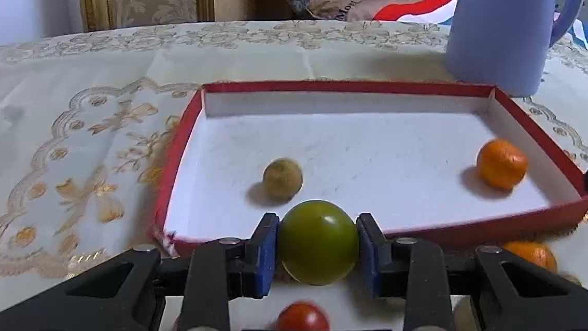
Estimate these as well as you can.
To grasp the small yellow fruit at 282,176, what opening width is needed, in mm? 30 mm, roughly.
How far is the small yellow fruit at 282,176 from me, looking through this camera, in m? Depth: 0.27 m.
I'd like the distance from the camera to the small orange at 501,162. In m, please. Estimated at 0.29 m.
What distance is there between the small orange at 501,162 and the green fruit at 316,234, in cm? Roughly 21 cm.
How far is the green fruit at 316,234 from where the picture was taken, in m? Close to 0.13 m.
